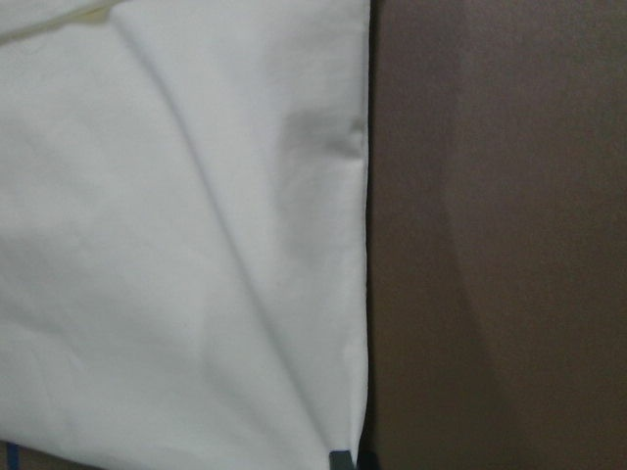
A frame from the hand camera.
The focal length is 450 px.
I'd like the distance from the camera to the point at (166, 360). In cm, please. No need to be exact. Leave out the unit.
22
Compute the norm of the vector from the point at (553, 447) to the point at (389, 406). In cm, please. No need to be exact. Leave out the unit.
6
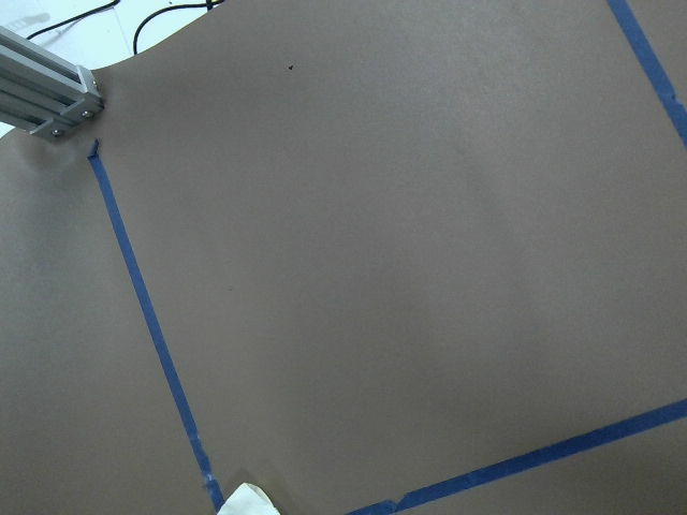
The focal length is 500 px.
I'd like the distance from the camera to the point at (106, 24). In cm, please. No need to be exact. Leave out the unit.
55
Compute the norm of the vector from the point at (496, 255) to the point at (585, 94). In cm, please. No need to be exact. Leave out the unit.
12
